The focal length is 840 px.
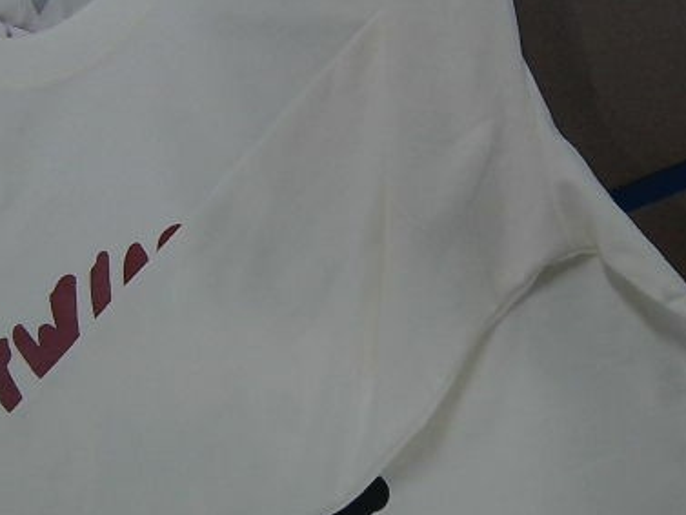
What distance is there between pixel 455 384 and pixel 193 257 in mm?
137

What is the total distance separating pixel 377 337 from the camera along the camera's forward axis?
0.34 m

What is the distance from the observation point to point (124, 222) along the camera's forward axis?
40.7 centimetres

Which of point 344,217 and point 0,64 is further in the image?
point 0,64

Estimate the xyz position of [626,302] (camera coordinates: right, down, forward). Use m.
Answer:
(0.104, 0.017, 0.301)

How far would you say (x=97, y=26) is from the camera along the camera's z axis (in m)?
0.42

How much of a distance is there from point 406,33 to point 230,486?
20.7 cm

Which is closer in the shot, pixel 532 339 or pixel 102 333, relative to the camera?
pixel 532 339

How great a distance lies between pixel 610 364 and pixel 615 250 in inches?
1.65

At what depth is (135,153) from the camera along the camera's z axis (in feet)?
1.33

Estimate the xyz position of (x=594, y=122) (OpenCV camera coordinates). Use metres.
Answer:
(0.094, -0.051, 0.309)

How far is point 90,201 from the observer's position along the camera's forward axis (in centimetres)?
41.7

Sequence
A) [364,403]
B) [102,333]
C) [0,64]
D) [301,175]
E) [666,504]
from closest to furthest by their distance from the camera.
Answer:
[666,504]
[364,403]
[301,175]
[102,333]
[0,64]

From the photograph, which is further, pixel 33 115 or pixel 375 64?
pixel 33 115

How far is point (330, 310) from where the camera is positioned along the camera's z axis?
1.153 feet

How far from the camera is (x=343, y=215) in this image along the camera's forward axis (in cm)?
35.4

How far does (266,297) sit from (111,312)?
0.09 m

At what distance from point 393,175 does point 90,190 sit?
6.34 inches

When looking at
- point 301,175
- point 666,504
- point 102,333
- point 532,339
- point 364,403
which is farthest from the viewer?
point 102,333

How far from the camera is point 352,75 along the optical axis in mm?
355

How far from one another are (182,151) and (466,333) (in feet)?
0.53

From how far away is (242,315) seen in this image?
0.37 m

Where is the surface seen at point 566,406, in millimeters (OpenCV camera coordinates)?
(83, 55, 307)
